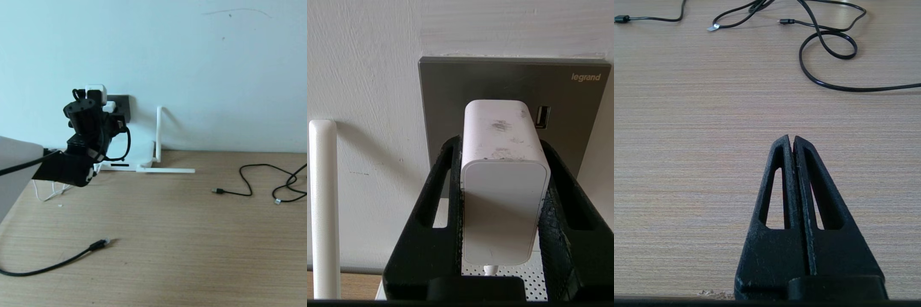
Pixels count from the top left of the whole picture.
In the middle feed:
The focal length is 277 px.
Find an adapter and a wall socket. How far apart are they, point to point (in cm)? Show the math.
Adapter: pixel (503, 170), depth ≈ 9.4 cm
Wall socket: pixel (566, 98), depth ≈ 13.4 cm
Offset across the image ≈ 4.9 cm
Depth offset = 13.4 − 9.4 = 4.0 cm
Distance = √(offset across the image² + depth offset²) = √(4.9² + 4.0²) = 6.3 cm
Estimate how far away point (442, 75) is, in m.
0.131
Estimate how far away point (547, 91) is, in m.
0.133
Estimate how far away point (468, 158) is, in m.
0.095
